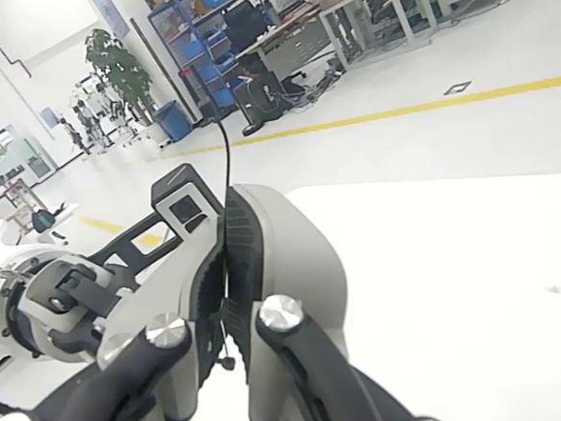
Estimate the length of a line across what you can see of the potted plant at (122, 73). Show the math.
True size ≈ 125.9 cm
Opposite edges: (88, 37), (155, 108)
Size in pixels = √((155 - 88)² + (108 - 37)²) = 98 px
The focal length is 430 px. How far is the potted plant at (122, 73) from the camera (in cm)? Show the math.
Depth = focal length × true size / size in pixels = 430 × 125.9 / 98 = 552.4 cm
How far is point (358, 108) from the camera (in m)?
3.13
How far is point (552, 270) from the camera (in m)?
0.39
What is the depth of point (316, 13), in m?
3.88
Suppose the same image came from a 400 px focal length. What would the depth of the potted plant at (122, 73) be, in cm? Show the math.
Depth = focal length × true size / size in pixels = 400 × 125.9 / 98 = 513.9 cm
